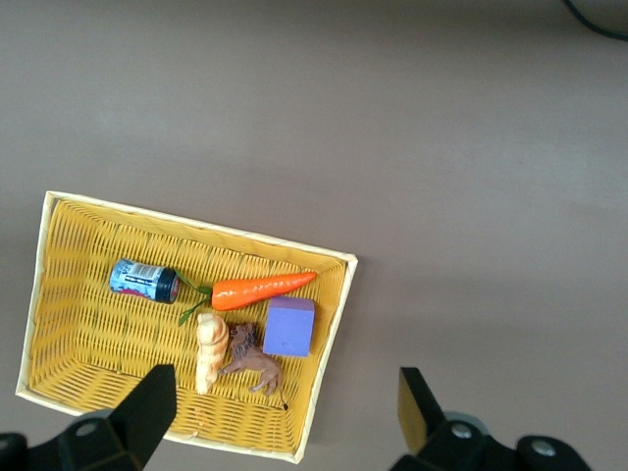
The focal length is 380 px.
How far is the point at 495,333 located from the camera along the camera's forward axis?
1.835ft

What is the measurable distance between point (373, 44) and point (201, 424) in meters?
0.569

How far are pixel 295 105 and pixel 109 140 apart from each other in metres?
0.262

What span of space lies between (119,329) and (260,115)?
0.367 m

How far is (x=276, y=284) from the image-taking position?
0.516 m

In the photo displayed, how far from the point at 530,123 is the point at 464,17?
170mm

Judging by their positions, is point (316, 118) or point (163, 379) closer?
point (163, 379)

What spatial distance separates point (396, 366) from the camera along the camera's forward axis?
1.848 ft

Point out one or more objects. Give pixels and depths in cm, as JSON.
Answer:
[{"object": "small black cylinder", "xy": [145, 281], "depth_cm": 49.0}, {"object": "carrot", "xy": [259, 287], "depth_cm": 51.2}, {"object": "yellow basket", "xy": [235, 418], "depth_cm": 53.5}, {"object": "purple block", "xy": [289, 327], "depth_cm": 48.7}]

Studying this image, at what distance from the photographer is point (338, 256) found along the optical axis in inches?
18.78

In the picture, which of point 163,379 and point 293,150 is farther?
point 293,150

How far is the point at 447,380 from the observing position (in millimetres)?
567

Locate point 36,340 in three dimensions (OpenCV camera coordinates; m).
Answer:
(-0.370, 0.137, 0.497)

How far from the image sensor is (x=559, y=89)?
20.49 inches

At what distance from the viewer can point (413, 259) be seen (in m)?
0.545

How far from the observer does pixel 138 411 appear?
0.117m

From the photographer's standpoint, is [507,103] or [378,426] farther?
[378,426]

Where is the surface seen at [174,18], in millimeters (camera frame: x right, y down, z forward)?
(-190, -293, 503)
